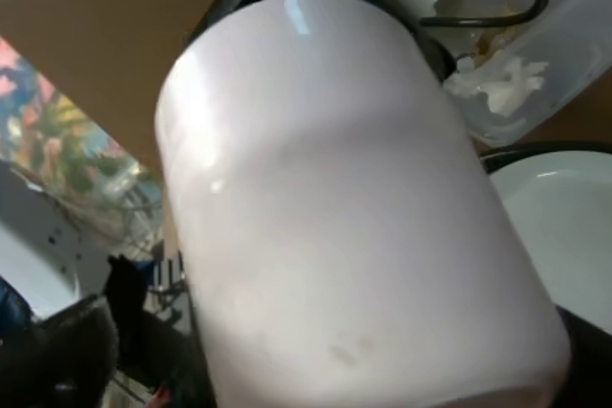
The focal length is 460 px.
**Which direction, right or left, would a camera pan that heads toward the plate at 599,215?**
right

**Would you need to add to the plate at 599,215's x-coordinate to reach the centre's x?**
no

